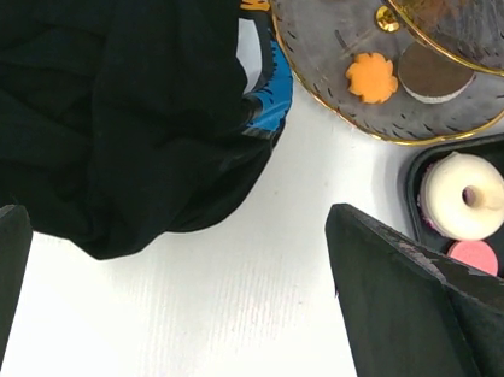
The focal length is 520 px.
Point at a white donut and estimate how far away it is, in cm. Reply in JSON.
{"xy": [464, 194], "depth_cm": 42.2}
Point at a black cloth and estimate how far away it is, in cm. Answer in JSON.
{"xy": [75, 110], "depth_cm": 35.6}
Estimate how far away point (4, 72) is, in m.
0.354
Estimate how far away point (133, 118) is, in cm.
33.7
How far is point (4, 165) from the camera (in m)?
0.356
